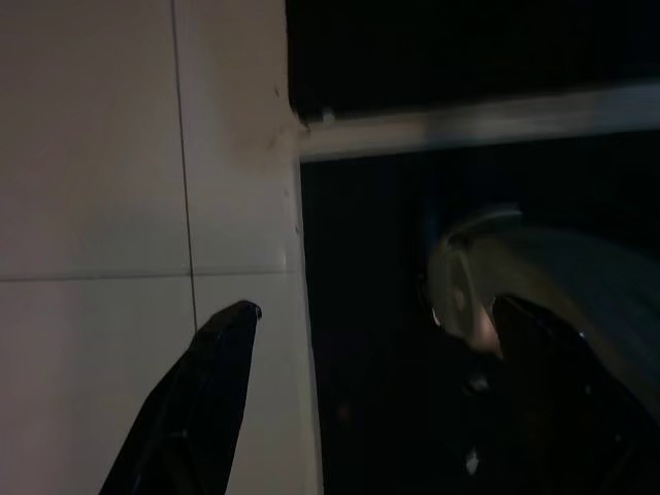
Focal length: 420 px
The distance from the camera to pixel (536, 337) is 9.1 cm.
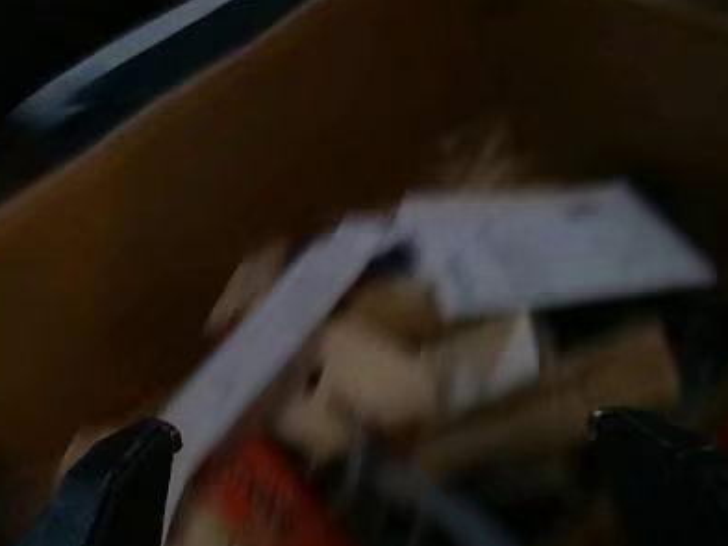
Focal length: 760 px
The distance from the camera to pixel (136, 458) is 8.7 cm.
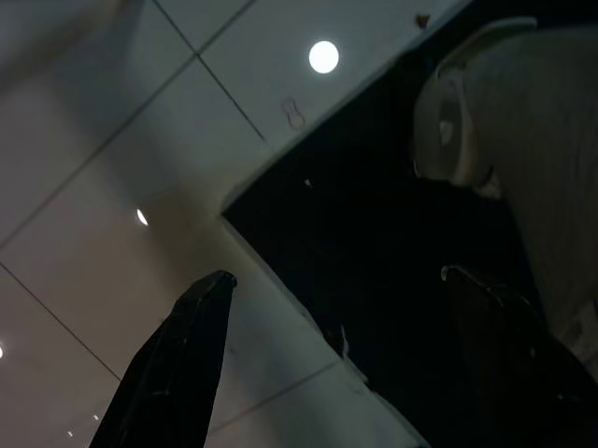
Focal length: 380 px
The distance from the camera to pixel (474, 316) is 9.4 cm.
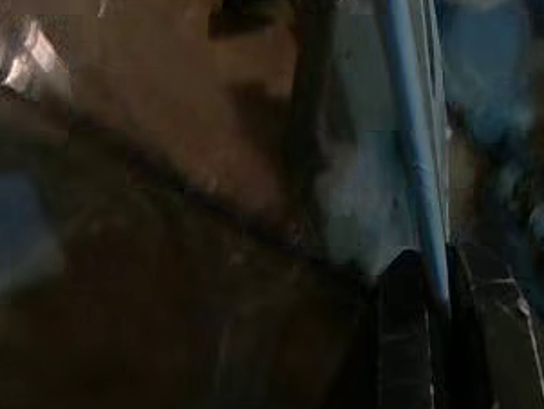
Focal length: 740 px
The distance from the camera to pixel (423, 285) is 8.9 cm.
